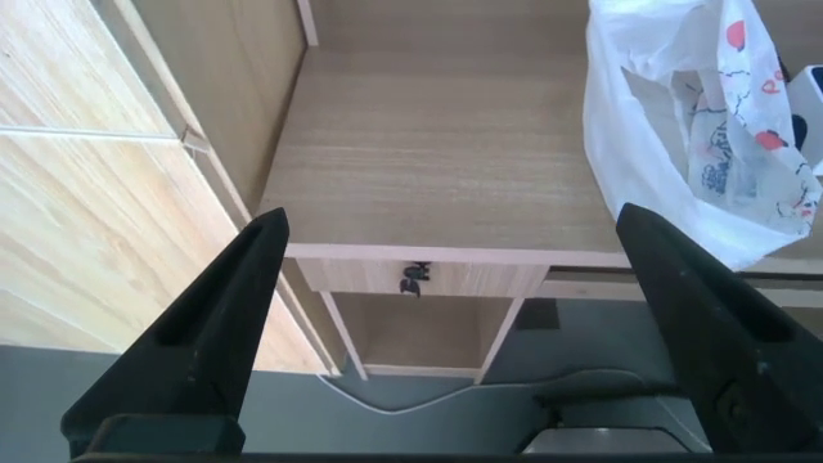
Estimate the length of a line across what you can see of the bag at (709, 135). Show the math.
True size ≈ 20.6 cm
Opposite edges: (584, 135), (792, 135)
Size in the image = 792 − 584 = 208 px
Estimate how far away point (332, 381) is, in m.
1.054
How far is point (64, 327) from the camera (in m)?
0.857
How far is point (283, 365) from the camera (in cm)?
95.4
